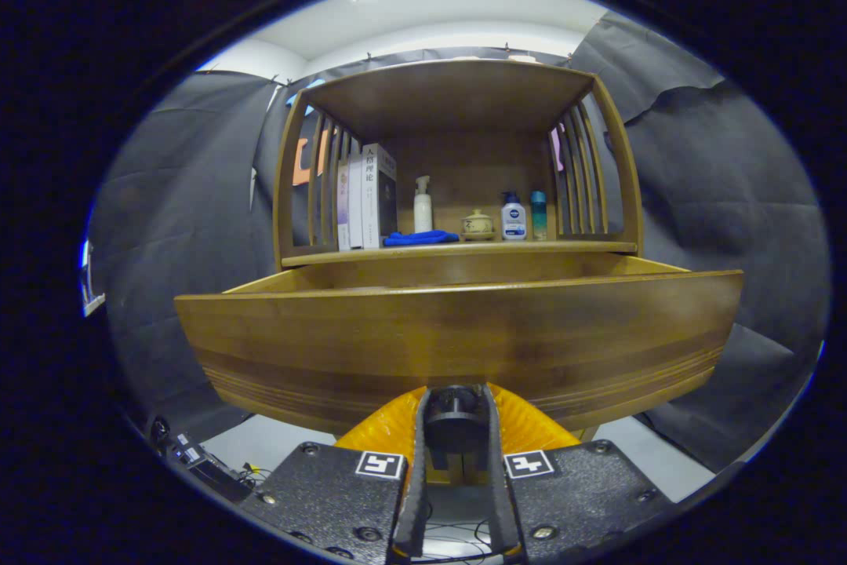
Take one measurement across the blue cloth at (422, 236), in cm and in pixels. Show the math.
Physical size ≈ 16.6 cm
Opposite edges: (384, 239), (457, 235)
Size in pixels = √((457 - 384)² + (239 - 235)²) = 73 px
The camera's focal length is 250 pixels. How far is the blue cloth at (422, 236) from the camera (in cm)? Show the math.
Distance = focal length · physical size / size in pixels = 250 · 16.6 / 73 = 56.8 cm
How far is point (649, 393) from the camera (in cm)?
15.3
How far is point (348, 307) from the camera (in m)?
0.129
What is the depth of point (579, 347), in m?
0.140
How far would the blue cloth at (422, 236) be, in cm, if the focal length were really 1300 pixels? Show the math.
Distance = focal length · physical size / size in pixels = 1300 · 16.6 / 73 = 295.6 cm
